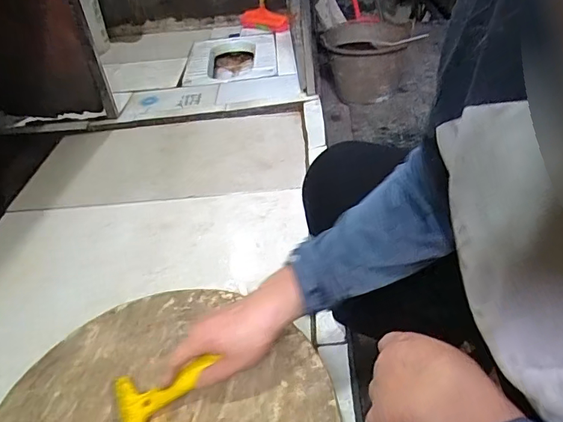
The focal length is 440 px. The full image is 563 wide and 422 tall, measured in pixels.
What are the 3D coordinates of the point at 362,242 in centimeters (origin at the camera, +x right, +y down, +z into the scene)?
(7.6, 3.0, 41.6)

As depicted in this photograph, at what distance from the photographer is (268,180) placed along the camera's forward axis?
119.0 centimetres

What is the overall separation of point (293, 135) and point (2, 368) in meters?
0.933

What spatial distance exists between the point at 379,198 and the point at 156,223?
2.434 feet

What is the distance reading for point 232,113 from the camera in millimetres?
1499

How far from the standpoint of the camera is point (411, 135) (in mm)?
1486

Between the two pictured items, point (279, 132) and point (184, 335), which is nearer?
point (184, 335)

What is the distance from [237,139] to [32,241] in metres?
0.631

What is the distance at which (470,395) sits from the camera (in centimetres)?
27.0

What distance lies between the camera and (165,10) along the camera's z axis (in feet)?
8.178

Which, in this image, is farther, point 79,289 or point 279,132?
point 279,132

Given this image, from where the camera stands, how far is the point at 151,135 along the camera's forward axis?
4.837 feet

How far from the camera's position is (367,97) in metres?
1.658

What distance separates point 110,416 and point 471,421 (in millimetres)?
401

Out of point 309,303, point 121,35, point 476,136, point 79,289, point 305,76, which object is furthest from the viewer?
point 121,35

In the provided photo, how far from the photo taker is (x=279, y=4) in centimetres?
234.5

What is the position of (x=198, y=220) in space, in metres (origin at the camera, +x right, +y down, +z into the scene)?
(-0.198, 0.024, 1.066)

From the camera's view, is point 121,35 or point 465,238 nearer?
point 465,238

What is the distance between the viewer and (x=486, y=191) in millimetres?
263

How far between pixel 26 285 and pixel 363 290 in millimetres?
800

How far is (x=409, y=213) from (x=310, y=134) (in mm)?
956

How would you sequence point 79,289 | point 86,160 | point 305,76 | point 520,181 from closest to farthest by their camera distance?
point 520,181 < point 79,289 < point 86,160 < point 305,76

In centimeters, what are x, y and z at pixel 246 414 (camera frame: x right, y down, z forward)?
(-3.7, 22.0, 48.1)
